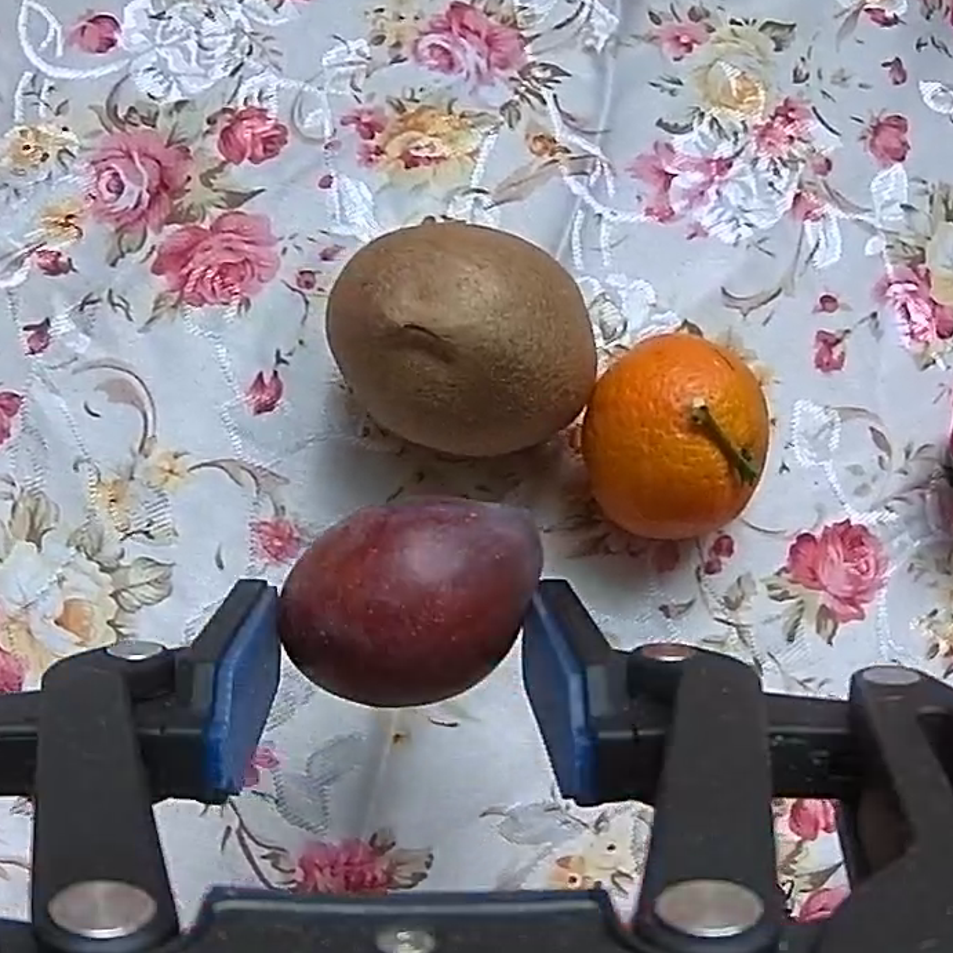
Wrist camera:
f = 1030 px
Prompt: If the kiwi and the red-brown plum-like fruit seen at (411,596) were slid sideways until both sat on one line of sight from the camera, which would block the view of the other, the kiwi or the red-brown plum-like fruit seen at (411,596)?
A: the kiwi
B: the red-brown plum-like fruit
Response: B

Prompt: Pulling a string tight with the tangerine seen at (679,428) as the anchor and the kiwi as the far end, which way does it stretch in the image, left or right?
A: left
B: right
Response: A

Prompt: If the kiwi drifted to the right in the image and the tangerine seen at (679,428) didn't move, would the two get closer horizontally?
A: no
B: yes
Response: B

Prompt: Towing the red-brown plum-like fruit seen at (411,596) and the tangerine seen at (679,428) away from the lens together, is the tangerine seen at (679,428) the trailing one?
A: yes
B: no
Response: B

